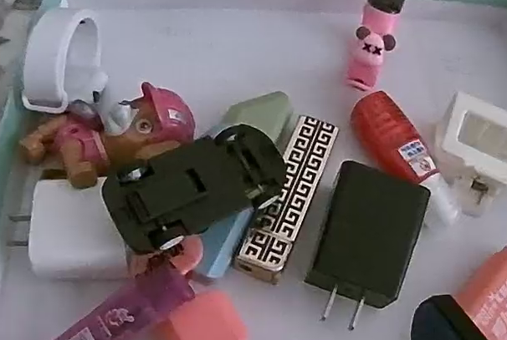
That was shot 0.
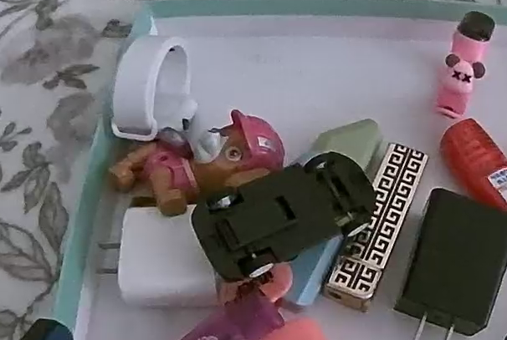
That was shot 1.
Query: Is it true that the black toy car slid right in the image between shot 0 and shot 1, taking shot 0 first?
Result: Yes.
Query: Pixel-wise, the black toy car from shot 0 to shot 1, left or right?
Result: Right.
